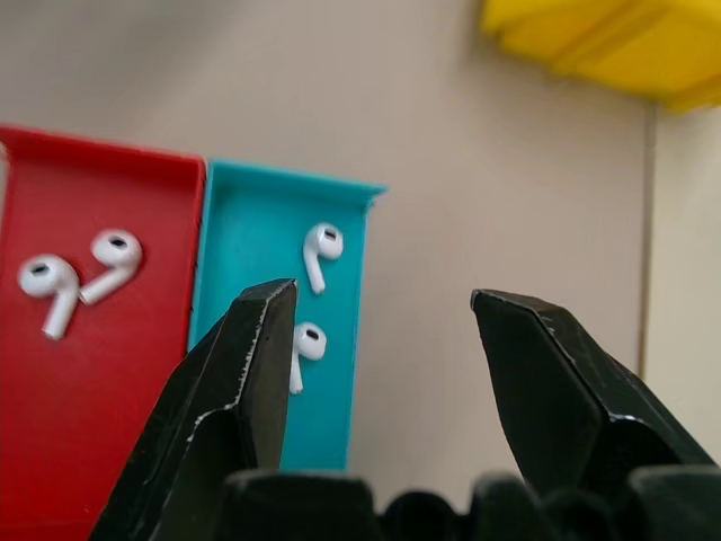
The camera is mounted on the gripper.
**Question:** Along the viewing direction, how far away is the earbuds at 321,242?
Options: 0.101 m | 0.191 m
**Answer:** 0.191 m

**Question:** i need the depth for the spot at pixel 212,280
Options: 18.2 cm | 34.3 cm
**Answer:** 18.2 cm

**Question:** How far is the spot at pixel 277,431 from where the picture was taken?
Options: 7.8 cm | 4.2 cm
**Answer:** 7.8 cm

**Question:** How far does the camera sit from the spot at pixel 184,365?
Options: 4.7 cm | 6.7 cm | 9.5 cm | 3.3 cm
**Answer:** 6.7 cm

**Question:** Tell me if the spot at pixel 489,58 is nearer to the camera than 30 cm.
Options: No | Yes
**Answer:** Yes

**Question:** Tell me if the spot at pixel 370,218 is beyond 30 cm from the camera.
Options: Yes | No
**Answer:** No

